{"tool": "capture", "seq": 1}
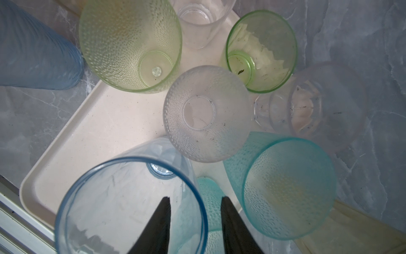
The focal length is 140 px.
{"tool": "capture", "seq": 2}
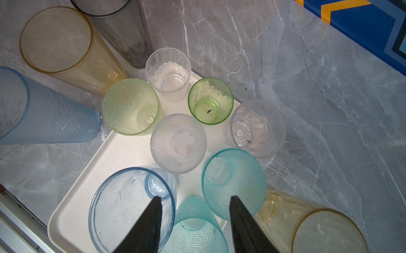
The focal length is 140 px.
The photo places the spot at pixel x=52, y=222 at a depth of 25 centimetres.
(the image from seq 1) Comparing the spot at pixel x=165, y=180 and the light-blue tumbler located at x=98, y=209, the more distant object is the spot at pixel x=165, y=180.
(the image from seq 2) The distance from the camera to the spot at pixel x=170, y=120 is 20 centimetres.
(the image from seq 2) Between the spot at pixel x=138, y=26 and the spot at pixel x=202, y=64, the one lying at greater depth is the spot at pixel x=202, y=64.
